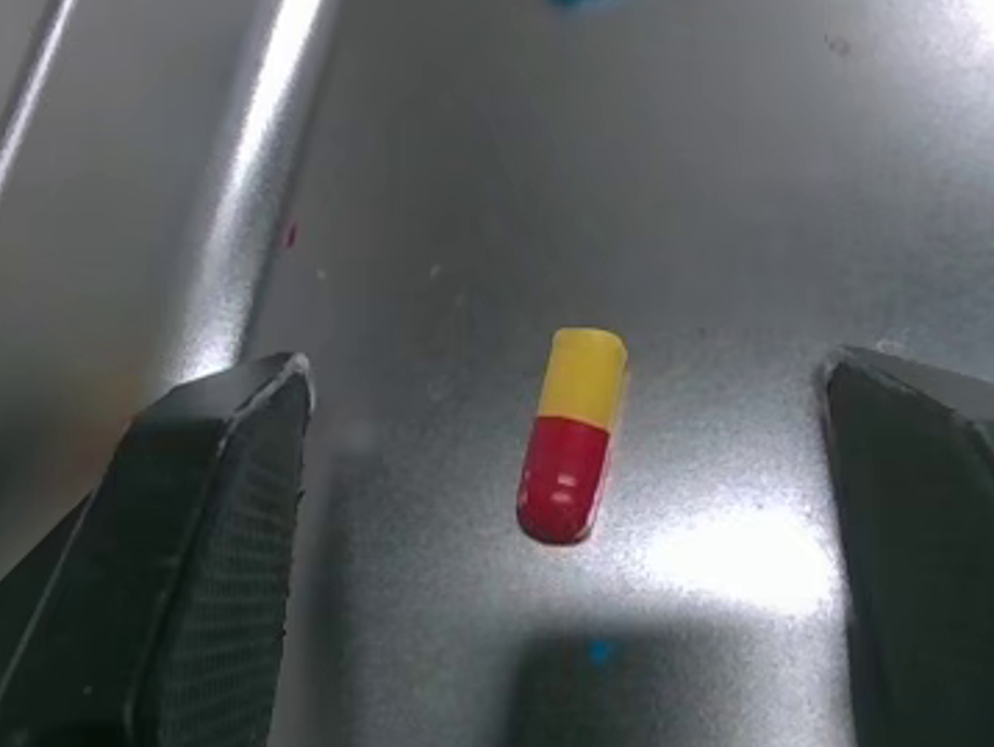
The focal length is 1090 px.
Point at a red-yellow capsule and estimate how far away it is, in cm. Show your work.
Pixel: (587, 370)
Endpoints: (546, 543), (596, 333)
Size in pixels = sqrt((596 - 546)^2 + (543 - 333)^2) = 216 px
Real size: about 2.1 cm
Distance = focal length * real size / size in pixels = 1090 * 2.1 / 216 = 10.6 cm
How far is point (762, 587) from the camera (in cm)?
9.6
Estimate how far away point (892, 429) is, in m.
0.09
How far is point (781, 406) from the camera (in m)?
0.10
